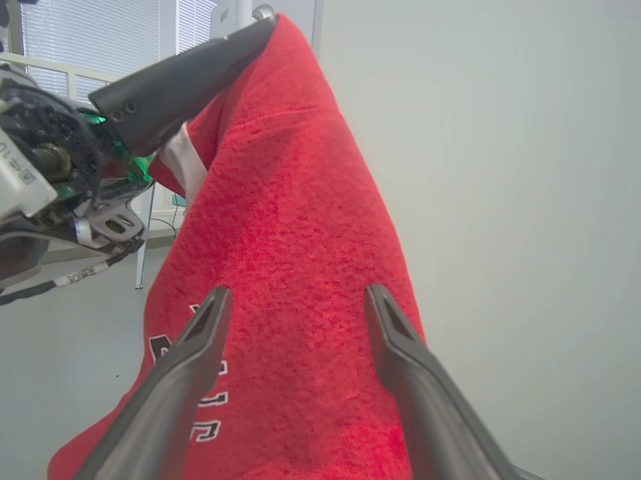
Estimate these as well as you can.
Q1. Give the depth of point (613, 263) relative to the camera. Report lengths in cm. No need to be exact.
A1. 56 cm

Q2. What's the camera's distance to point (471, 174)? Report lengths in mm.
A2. 645 mm

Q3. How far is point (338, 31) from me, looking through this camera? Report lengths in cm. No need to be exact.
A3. 73 cm

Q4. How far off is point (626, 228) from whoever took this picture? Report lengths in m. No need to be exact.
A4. 0.55 m

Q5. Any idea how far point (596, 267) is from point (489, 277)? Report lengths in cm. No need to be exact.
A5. 16 cm

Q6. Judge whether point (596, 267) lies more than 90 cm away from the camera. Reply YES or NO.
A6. NO

